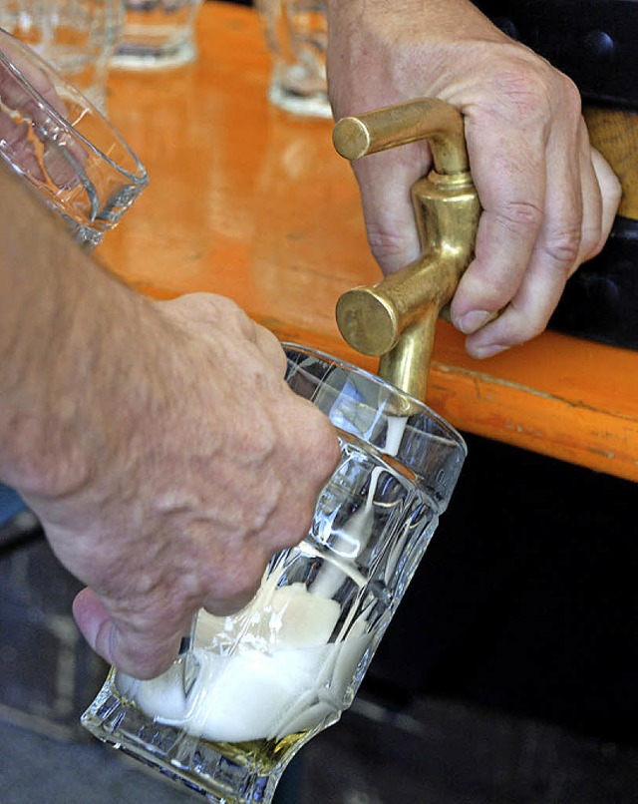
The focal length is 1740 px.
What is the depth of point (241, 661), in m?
0.610
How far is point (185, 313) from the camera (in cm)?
62.3
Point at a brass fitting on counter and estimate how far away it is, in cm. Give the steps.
Pixel: (441, 235)
Endpoints: (402, 388), (426, 98)
Size in the image = √((426 − 402)² + (388 − 98)²) = 291 px
True size ≈ 11.5 cm
Depth = focal length × true size ÷ size in the image = 1740 × 11.5 ÷ 291 = 68.8 cm
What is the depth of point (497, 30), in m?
0.750
